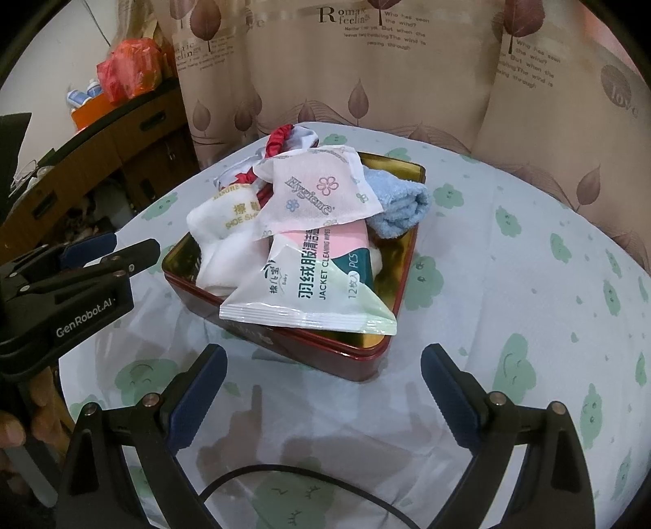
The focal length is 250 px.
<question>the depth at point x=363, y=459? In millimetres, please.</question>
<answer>Depth: 122 millimetres.</answer>
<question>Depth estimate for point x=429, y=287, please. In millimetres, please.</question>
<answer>The camera is 204 millimetres from point x=429, y=287.</answer>
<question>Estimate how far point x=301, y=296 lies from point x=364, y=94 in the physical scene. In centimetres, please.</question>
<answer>Estimated: 48.2 centimetres.</answer>
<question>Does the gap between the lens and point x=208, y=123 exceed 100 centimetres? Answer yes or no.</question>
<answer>no</answer>
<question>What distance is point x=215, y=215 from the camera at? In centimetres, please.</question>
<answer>Maybe 16.3 centimetres.</answer>
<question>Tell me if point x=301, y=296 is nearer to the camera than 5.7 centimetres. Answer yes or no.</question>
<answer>no</answer>
